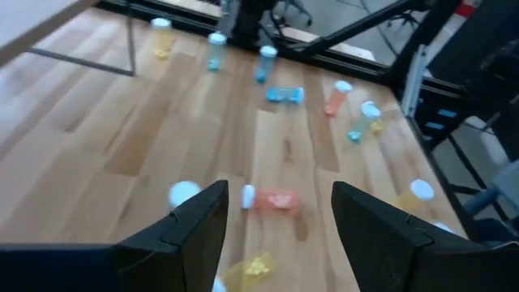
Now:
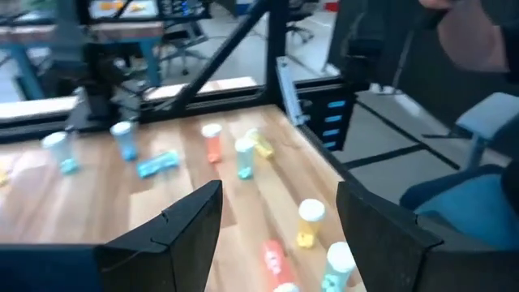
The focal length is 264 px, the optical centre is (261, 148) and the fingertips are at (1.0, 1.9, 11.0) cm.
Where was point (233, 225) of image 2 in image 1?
[337, 172]
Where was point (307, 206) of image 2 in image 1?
[418, 185]
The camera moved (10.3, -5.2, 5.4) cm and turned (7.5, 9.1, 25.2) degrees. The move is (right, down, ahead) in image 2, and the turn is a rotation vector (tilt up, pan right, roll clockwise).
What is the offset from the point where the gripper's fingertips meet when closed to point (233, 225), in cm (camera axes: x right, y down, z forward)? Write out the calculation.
Same point in image 1: (337, 172)
Lens distortion: small
Without the rotation = (337, 172) rotated by (-7.5, -9.1, -25.2) degrees = (305, 180)
Shift in x = 305 - 233 = 72 px
Pixels from centre = 305 - 261 = 44 px
Depth = (focal length × move right - pixels from centre × move ahead) / shift = (264 × 10.3 - 44 × 5.4) / 72 = (2719.2 - 237.6) / 72 = 2481.6 / 72 = 34.5 cm
Right of the camera = (x - centre x) × depth / focal length = (233 - 261) × 34.5 / 264 = -3.7 cm
Down from the camera = (y - centre y) × depth / focal length = (225 - 148) × 34.5 / 264 = 10.1 cm
Offset = (right, down, depth) - fingertips = (-3.7, 10.1, 34.5) - (1.0, 1.9, 11.0) = (-4.7, 8.2, 23.5) cm
Between the fingers? no
